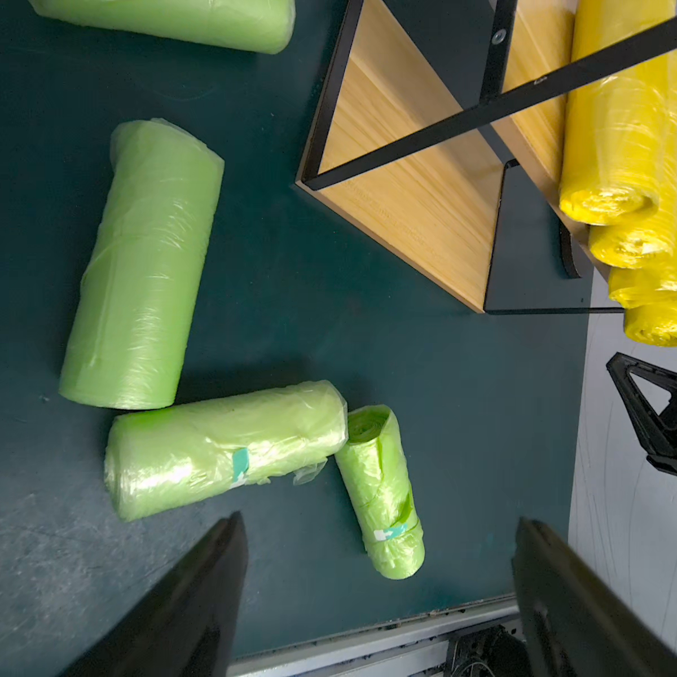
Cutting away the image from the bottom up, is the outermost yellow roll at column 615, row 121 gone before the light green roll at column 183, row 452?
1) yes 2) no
2
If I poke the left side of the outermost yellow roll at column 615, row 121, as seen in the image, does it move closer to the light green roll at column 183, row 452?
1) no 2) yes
1
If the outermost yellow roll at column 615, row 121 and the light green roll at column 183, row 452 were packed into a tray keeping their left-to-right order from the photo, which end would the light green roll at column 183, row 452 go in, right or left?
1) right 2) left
2
